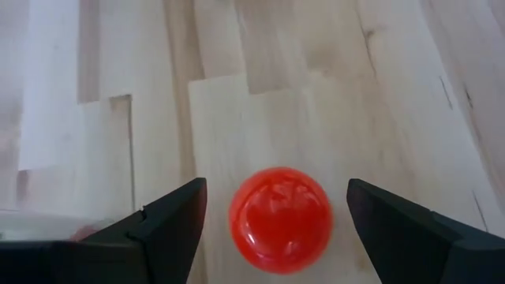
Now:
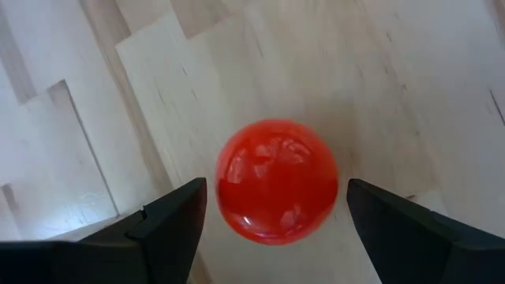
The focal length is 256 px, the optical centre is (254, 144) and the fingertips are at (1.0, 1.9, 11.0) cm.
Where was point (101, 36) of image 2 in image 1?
[178, 72]
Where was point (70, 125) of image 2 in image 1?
[119, 132]
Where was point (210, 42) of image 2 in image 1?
[268, 102]
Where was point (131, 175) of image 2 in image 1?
[162, 187]
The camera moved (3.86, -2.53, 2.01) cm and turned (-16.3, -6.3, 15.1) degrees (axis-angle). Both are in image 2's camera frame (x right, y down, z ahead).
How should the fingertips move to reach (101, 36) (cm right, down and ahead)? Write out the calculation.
Same point in image 1: (178, 72)
Lens distortion: small
With the camera's turn undone = (178, 72) rotated by (16.3, 6.3, -15.1) degrees = (173, 11)
Shift in x = 173 - 101 = 72 px
Pixels from centre = 173 - 254 = -81 px
Depth = (focal length · move right - pixels from centre · move ahead) / shift = (256 · 3.86 - (-81) · 2.01) / 72 = (988.16 - (-162.81)) / 72 = 1150.97 / 72 = 16.0 cm
Right of the camera = (x - centre x) · depth / focal length = (101 - 254) · 16.0 / 256 = -9.6 cm
Down from the camera = (y - centre y) · depth / focal length = (36 - 144) · 16.0 / 256 = -6.8 cm
From the fingertips = (right, down, depth) - fingertips = (-9.6, -6.8, 16.0) - (1.0, 1.9, 11.0) = (-10.6, -8.7, 5.0) cm
Would closing now pinch that exact spot? no
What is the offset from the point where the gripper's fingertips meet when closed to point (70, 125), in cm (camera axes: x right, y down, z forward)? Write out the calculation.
Same point in image 1: (119, 132)
Lens distortion: small
With the camera's turn undone = (119, 132) rotated by (16.3, 6.3, -15.1) degrees = (141, 92)
Shift in x = 141 - 70 = 71 px
Pixels from centre = 141 - 254 = -113 px
Depth = (focal length · move right - pixels from centre · move ahead) / shift = (256 · 3.86 - (-113) · 2.01) / 71 = (988.16 - (-227.13)) / 71 = 1215.29 / 71 = 17.1 cm
Right of the camera = (x - centre x) · depth / focal length = (70 - 254) · 17.1 / 256 = -12.3 cm
Down from the camera = (y - centre y) · depth / focal length = (125 - 144) · 17.1 / 256 = -1.3 cm
From the fingertips = (right, down, depth) - fingertips = (-12.3, -1.3, 17.1) - (1.0, 1.9, 11.0) = (-13.3, -3.2, 6.1) cm
Would closing now pinch that exact spot? no
